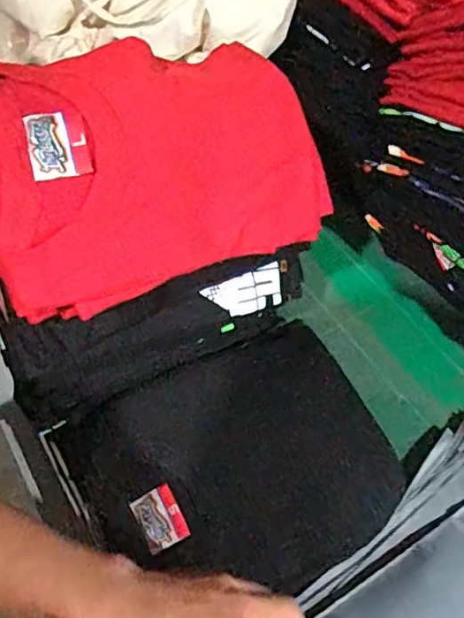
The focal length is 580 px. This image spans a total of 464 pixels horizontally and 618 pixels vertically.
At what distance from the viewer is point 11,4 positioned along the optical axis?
2.207 ft

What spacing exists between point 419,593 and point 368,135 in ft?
1.728

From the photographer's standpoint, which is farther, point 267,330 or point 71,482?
point 267,330

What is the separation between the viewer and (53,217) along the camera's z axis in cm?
39.0

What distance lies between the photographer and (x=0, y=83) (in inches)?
16.07

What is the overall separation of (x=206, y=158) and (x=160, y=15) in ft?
1.086

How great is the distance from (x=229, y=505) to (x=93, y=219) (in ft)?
1.074

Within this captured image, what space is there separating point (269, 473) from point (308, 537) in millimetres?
69

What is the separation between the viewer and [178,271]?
0.449 meters

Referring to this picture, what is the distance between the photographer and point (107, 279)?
415 millimetres

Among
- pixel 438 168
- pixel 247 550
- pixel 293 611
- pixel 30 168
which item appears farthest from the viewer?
pixel 438 168

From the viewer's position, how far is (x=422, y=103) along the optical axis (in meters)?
0.668

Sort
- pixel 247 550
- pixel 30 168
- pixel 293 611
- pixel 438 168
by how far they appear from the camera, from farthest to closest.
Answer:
pixel 438 168 > pixel 247 550 > pixel 293 611 > pixel 30 168

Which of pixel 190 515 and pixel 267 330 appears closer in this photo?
pixel 190 515

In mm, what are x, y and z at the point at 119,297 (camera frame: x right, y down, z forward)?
(-82, -9, 429)

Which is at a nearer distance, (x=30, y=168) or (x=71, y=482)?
(x=30, y=168)

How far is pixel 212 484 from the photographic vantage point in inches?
23.42

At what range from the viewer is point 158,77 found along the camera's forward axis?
44.7cm

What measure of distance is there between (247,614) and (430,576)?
9.13 inches

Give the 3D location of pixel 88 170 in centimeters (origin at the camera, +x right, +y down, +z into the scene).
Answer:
(-10.0, -9.7, 39.9)

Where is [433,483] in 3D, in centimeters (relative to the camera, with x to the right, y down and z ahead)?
(20.8, 17.8, 62.1)

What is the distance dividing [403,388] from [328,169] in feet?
1.059

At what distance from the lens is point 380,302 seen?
2.490 ft
